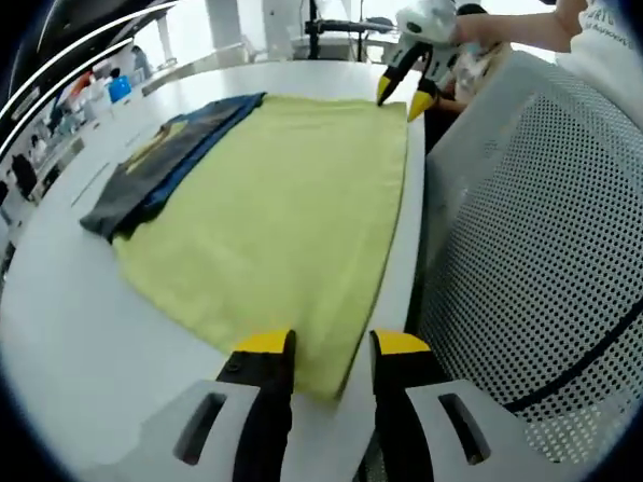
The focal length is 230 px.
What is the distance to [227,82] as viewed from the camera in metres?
0.474

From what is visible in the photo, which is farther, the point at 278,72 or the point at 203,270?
the point at 278,72

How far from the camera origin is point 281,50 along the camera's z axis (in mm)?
2466

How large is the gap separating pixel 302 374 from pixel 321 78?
0.521 metres

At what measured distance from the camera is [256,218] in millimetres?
178

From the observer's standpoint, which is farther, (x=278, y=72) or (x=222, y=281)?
(x=278, y=72)

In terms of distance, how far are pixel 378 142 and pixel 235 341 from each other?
0.236 m

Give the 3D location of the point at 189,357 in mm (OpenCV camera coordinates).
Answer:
(-92, 81, 124)

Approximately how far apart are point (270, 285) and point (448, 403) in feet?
0.407

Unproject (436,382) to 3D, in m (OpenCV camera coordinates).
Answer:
(0.039, 0.049, 0.060)

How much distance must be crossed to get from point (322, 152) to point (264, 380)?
216 millimetres

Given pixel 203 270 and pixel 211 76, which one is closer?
pixel 203 270

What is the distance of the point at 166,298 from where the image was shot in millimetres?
142

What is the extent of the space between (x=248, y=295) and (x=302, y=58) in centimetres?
257.5

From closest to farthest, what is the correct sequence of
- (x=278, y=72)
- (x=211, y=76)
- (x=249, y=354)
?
(x=249, y=354) → (x=278, y=72) → (x=211, y=76)

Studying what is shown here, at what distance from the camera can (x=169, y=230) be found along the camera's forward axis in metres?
0.174

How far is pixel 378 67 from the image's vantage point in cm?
48.3

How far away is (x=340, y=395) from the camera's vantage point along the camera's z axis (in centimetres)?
10.7

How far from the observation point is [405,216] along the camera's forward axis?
17.3 centimetres

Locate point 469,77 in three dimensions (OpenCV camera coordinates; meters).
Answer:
(0.625, -0.700, 0.630)

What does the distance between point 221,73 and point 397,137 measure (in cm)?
71.7

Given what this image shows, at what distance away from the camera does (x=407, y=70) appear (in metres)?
0.255

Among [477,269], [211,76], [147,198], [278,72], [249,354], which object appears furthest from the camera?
[211,76]
